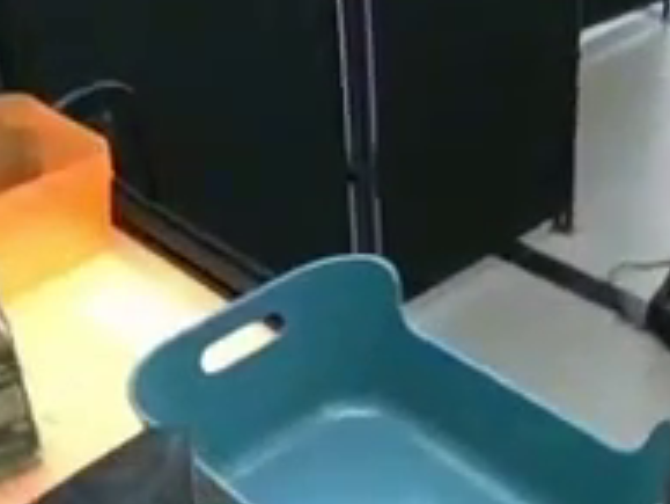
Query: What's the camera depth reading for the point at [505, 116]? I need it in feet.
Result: Close to 6.7 feet.
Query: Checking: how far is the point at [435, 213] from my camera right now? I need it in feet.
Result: Approximately 6.6 feet.
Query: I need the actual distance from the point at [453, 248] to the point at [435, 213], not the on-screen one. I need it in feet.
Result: Around 0.3 feet, point to point.
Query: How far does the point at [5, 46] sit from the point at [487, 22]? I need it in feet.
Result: About 2.8 feet apart.
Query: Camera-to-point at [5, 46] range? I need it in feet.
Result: Roughly 4.6 feet from the viewpoint.
